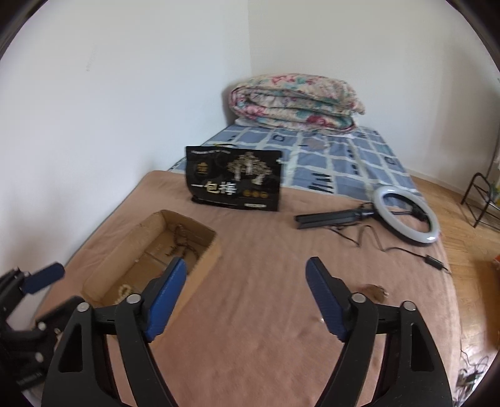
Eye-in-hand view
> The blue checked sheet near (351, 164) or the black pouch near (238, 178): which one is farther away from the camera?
The blue checked sheet is further away.
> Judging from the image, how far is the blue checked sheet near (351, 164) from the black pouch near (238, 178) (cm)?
That's roughly 51.8 centimeters.
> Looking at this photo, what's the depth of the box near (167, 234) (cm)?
The depth is 41.2 centimeters.
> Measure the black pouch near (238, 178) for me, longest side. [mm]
Estimated 228 millimeters.
